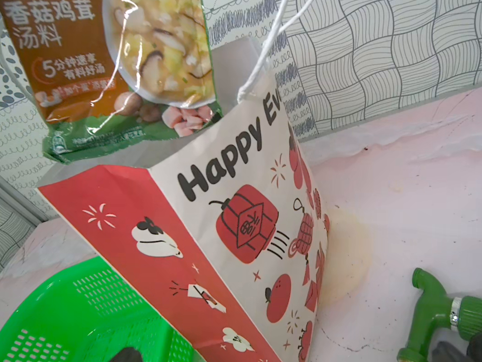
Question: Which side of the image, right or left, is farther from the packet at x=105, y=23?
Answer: Right.

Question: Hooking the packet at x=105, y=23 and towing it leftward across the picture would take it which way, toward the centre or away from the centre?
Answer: Away from the centre.

